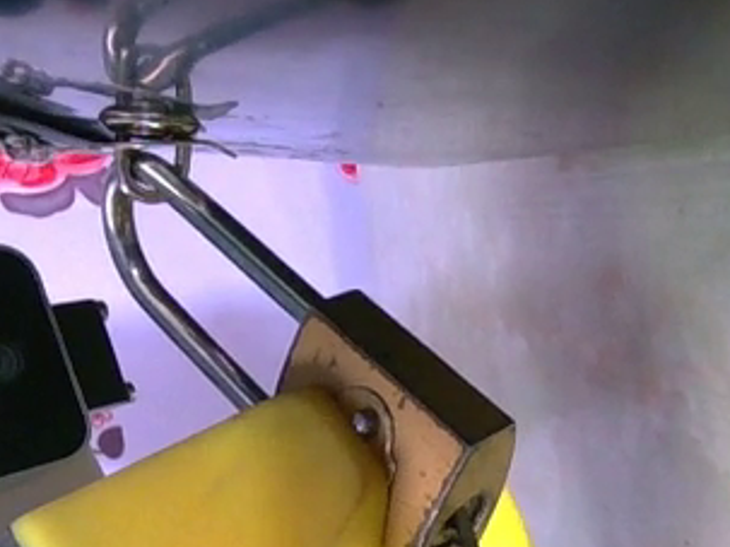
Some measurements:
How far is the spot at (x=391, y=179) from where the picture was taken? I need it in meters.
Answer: 0.491 m
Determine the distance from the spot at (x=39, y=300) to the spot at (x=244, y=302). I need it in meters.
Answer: 0.538 m
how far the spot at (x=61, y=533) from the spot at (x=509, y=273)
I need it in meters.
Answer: 0.183 m
